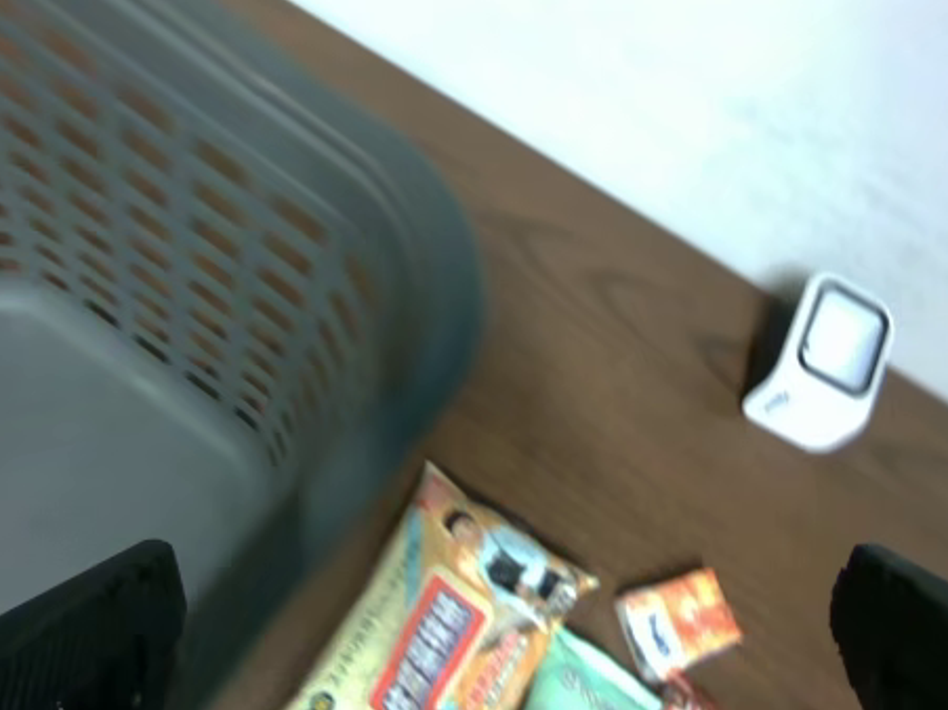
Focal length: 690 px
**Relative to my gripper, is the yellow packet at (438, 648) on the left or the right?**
Pretty sure it's left.

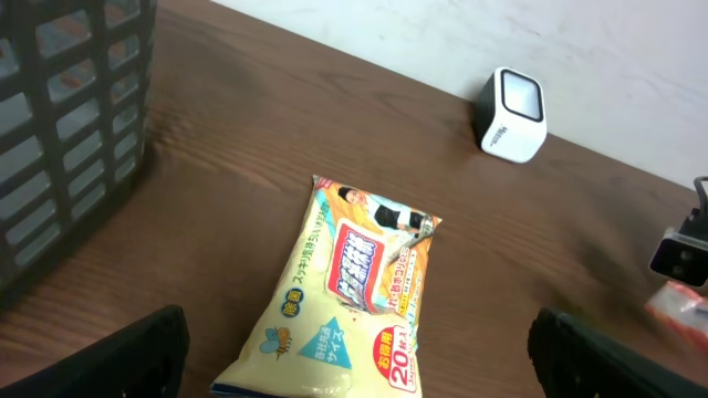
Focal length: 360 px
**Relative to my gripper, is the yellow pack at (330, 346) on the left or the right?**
Pretty sure it's left.

